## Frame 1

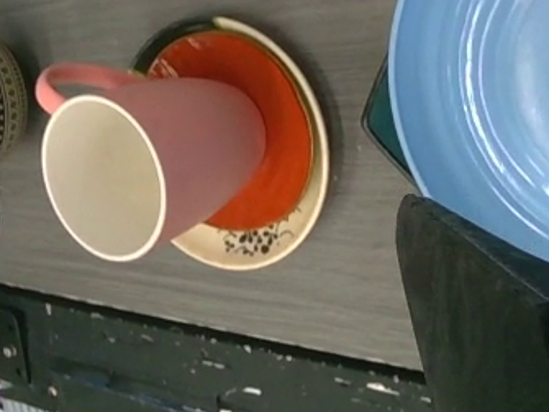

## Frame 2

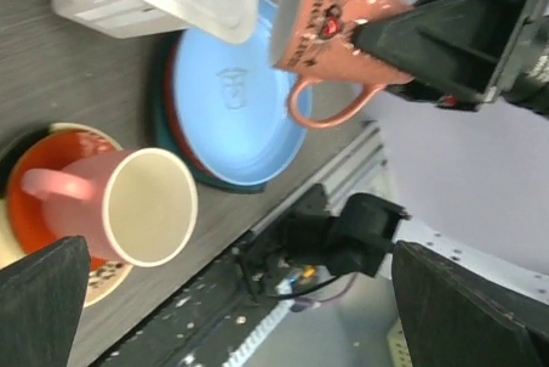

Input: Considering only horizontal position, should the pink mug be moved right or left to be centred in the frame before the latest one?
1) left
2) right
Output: 2
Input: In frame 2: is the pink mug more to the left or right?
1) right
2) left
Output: 2
